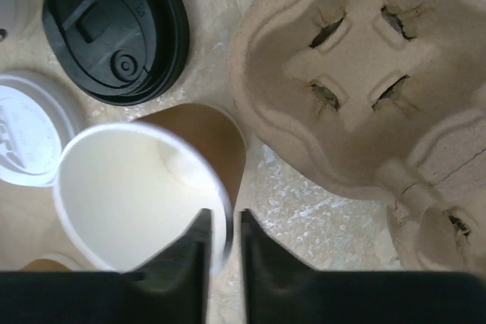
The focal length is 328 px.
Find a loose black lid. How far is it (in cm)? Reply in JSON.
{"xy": [116, 43], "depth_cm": 18.8}
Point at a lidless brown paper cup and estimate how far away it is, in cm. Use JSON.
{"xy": [130, 191], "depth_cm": 19.2}
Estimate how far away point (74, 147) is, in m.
0.143
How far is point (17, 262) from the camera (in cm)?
33.3
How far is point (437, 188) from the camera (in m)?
0.142
